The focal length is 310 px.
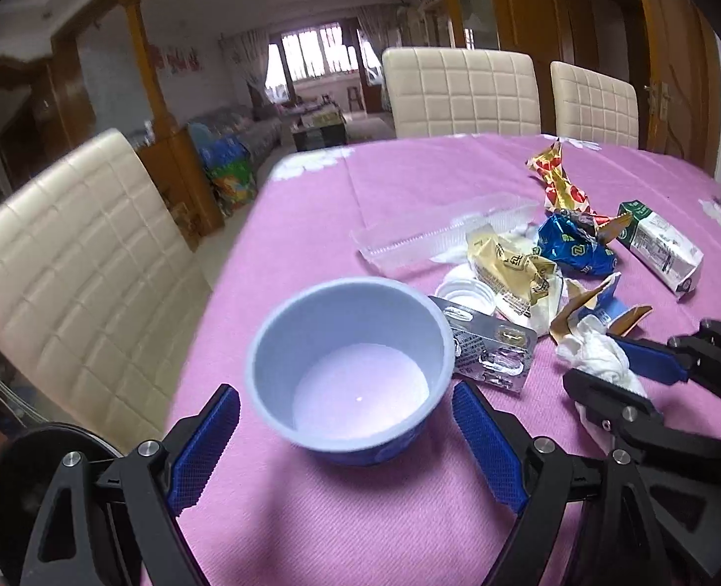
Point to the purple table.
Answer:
[355,535]

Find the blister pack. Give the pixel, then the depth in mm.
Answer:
(493, 355), 143 mm

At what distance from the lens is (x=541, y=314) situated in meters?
0.162

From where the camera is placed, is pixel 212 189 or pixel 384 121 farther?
pixel 384 121

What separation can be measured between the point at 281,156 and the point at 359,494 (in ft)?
12.682

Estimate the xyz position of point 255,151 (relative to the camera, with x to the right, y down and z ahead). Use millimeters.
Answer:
(-1159, -1597, 3009)

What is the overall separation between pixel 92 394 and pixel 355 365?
37.6 centimetres

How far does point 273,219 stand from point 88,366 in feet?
1.053

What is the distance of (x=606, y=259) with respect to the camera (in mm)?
182

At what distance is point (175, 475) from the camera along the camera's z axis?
5.8 cm

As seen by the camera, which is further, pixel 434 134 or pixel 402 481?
pixel 434 134

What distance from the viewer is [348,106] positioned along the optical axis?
4.951 meters

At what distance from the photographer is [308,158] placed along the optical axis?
1.684 feet

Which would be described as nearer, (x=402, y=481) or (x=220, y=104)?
(x=402, y=481)

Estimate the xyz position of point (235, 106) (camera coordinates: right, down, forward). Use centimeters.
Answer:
(-214.2, -328.4, 429.7)

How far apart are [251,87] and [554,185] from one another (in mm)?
5961

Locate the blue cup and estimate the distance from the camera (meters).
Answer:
[350,367], 0.166 meters

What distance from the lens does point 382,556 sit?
3.67 inches

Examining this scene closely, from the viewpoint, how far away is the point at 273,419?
0.324ft

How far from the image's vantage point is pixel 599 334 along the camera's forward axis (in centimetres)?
11.9
